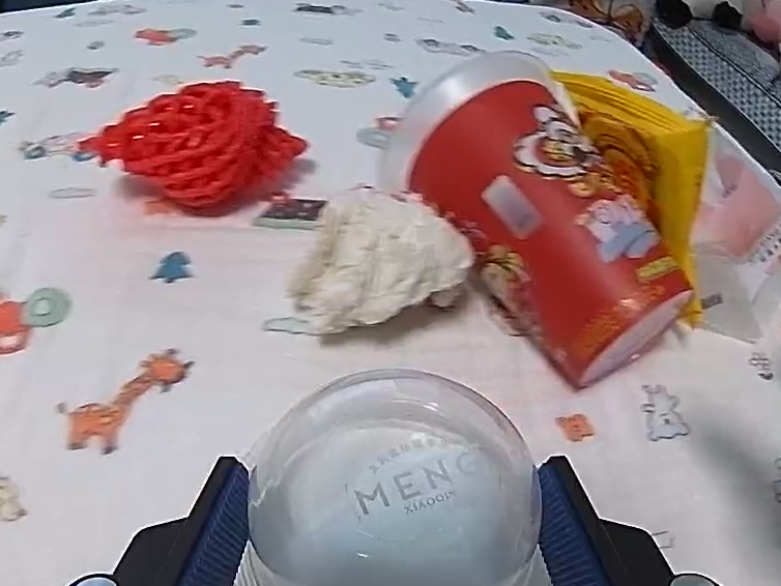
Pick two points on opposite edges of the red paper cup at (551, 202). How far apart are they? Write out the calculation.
Actual size ≈ 6.2 cm
Edge pixels: (479, 272), (600, 157)
Size in the image = √((600 − 479)² + (272 − 157)²) = 167 px
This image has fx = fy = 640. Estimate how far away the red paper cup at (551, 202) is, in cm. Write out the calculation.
Depth = focal length × actual size / size in the image = 640 × 6.2 / 167 = 23.8 cm
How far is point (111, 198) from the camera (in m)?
0.281
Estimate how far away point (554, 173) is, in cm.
21.5
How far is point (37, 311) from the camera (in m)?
0.228
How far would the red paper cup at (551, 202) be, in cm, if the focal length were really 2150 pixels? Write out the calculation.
Depth = focal length × actual size / size in the image = 2150 × 6.2 / 167 = 79.8 cm
